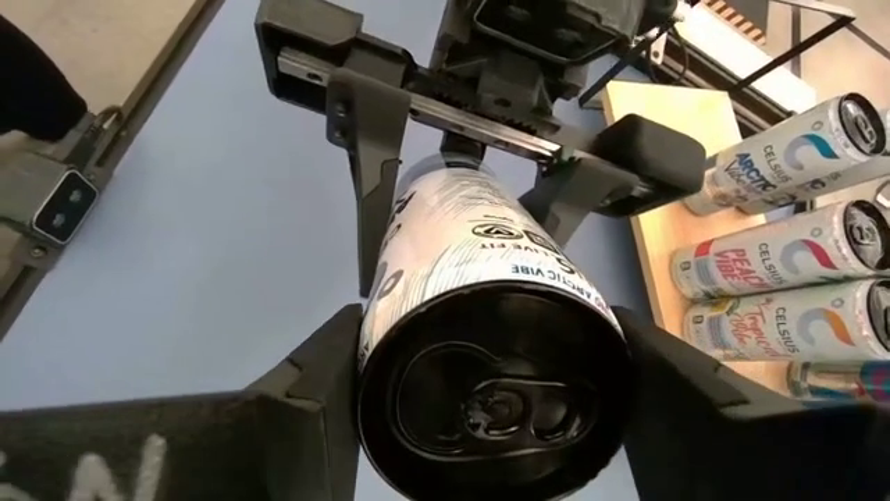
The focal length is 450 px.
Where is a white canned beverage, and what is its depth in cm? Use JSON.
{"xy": [823, 245], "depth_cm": 32.2}
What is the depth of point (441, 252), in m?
0.089
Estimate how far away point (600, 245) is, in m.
0.469
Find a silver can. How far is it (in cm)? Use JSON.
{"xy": [821, 380], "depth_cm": 42.0}
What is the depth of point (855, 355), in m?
0.313
